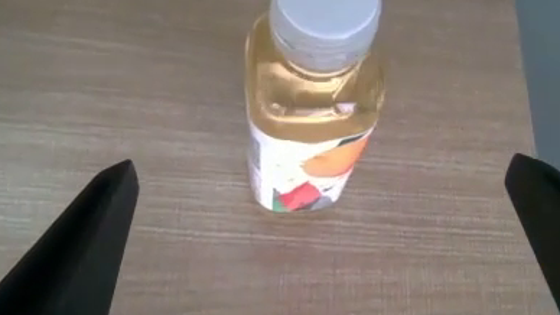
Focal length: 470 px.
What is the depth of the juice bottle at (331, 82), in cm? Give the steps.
Actual size ≈ 5.9 cm
Opposite edges: (246, 82), (383, 82)
Size in the image = 383 - 246 = 137 px
Depth = focal length × actual size / size in the image = 470 × 5.9 / 137 = 20.2 cm
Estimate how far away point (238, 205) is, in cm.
32.4
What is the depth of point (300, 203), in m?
0.295
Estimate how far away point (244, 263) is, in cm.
31.3
